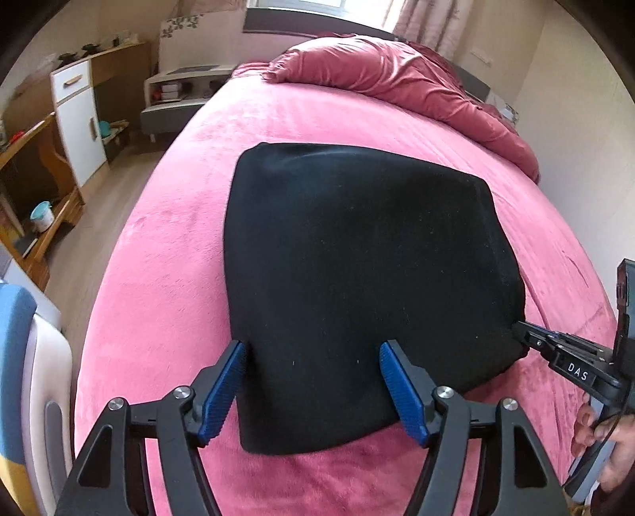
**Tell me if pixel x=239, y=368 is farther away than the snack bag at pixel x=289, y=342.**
I'd need a view that shows the snack bag, and this one doesn't.

**What is the depth value of pixel x=228, y=477? Reply in plain English.**
The distance from the camera to pixel x=228, y=477 is 11.3 cm.

**camera to pixel x=200, y=384 distance pls
Reply in plain English.**
The range from the camera to pixel x=200, y=384 is 7.8 cm.

**Point to a wide bed, then give the depth in cm.**
x=167, y=246, 20.6 cm

